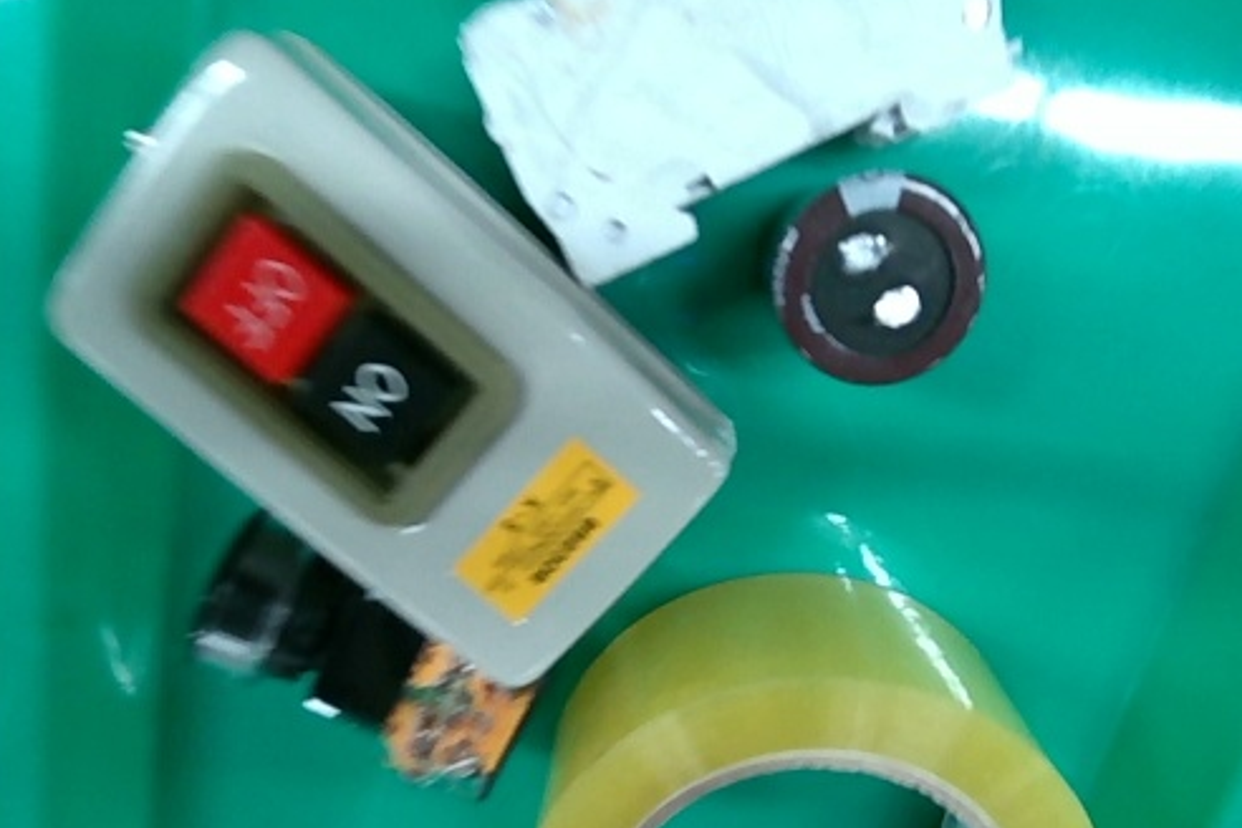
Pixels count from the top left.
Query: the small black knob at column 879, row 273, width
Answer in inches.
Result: 1 in
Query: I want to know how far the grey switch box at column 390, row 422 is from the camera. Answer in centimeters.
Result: 15 cm
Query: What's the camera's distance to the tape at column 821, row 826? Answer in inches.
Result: 9 in
